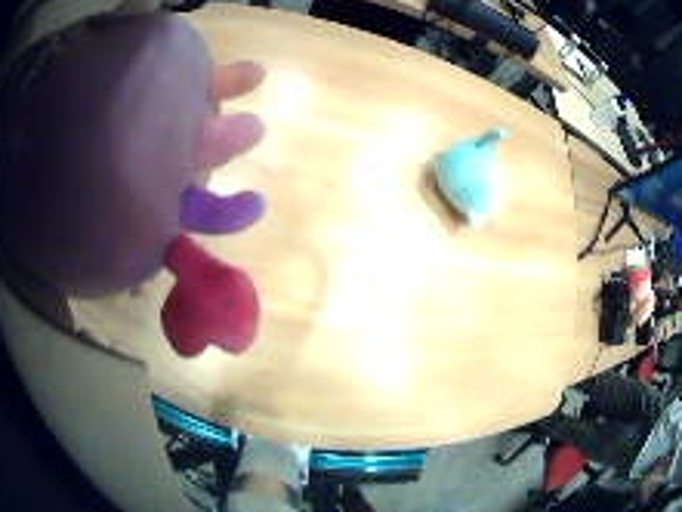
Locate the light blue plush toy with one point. (470, 174)
